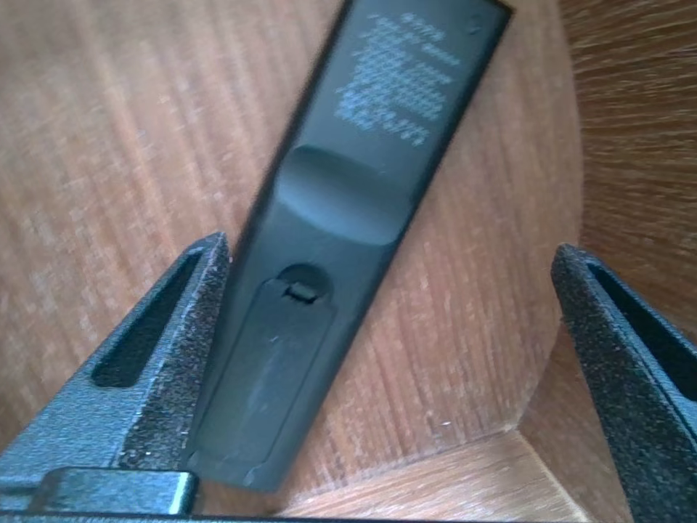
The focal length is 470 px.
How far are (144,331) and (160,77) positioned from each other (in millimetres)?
97

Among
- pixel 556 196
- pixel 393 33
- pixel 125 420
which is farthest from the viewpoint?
pixel 556 196

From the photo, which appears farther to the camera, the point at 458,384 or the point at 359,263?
the point at 458,384

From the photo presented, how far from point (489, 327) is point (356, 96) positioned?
10.2 centimetres

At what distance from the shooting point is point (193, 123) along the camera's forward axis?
0.513 feet

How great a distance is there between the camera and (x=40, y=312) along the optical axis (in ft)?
0.53

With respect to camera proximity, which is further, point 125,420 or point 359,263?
point 359,263

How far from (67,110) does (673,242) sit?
0.621 feet

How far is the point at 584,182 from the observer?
174 mm

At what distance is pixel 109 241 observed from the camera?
6.33 inches

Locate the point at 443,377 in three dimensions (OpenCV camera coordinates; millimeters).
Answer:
(38, 46, 187)

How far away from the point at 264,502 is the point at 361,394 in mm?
59

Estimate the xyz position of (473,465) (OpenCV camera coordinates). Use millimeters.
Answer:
(49, 81, 184)

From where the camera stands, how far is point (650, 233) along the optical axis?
0.468ft

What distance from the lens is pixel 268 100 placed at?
0.16 m

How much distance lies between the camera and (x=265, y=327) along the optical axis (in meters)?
0.15

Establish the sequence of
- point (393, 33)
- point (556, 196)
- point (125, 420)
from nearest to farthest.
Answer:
point (125, 420) < point (393, 33) < point (556, 196)

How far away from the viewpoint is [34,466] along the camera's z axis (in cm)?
6.4

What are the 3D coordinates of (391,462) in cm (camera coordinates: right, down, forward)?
(1.8, 8.3, 19.3)

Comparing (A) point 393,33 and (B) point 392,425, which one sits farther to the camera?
(B) point 392,425

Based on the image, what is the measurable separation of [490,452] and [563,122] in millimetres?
131

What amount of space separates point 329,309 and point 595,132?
0.362 ft

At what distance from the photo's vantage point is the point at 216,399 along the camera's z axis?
6.11 inches
